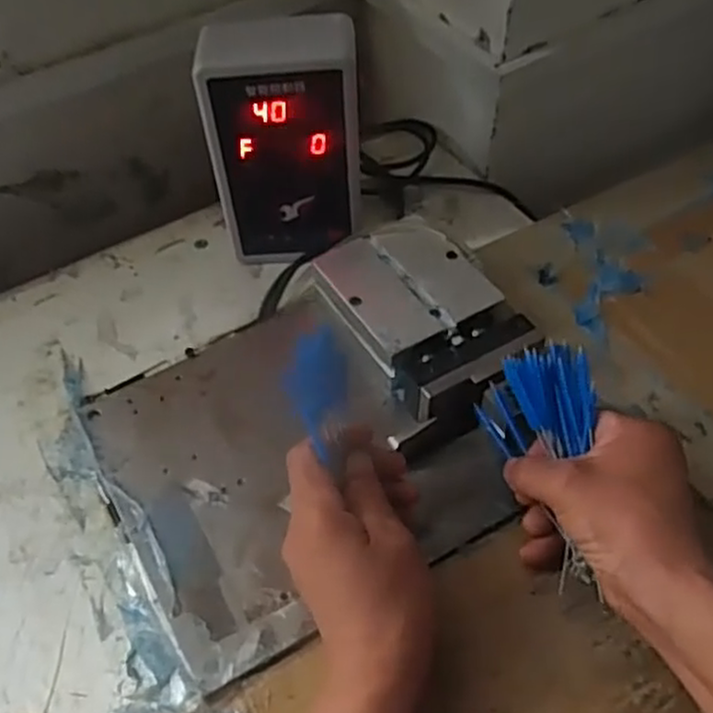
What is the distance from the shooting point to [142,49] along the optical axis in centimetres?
66.3

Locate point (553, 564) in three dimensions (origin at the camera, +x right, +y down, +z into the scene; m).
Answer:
(0.113, 0.120, 0.425)

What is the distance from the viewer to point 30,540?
1.531 feet

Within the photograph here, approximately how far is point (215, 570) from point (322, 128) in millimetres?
309

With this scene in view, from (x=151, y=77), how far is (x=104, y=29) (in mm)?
70

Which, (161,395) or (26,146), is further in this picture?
(26,146)

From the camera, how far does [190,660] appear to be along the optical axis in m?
0.402

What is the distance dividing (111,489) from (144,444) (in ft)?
0.125

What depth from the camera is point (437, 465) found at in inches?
18.71

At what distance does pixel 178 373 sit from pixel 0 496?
14.9 centimetres

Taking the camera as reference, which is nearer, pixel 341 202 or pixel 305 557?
pixel 305 557

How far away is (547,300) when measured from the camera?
57.1cm

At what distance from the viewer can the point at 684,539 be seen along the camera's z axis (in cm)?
35.5

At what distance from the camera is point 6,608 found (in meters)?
0.436

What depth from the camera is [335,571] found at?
0.364 m

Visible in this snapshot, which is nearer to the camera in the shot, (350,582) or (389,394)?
(350,582)

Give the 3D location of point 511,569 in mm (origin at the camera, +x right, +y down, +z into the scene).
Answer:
(92, 127, 437)

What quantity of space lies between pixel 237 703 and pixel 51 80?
52.6 cm

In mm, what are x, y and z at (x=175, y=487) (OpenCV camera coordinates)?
(-119, 86, 474)

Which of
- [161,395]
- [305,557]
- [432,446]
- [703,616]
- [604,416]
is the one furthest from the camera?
[161,395]

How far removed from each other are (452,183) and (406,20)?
157mm

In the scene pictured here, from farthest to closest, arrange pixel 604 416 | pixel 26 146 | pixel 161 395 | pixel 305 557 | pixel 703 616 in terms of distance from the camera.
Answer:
pixel 26 146
pixel 161 395
pixel 604 416
pixel 305 557
pixel 703 616

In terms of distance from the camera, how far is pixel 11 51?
0.592 metres
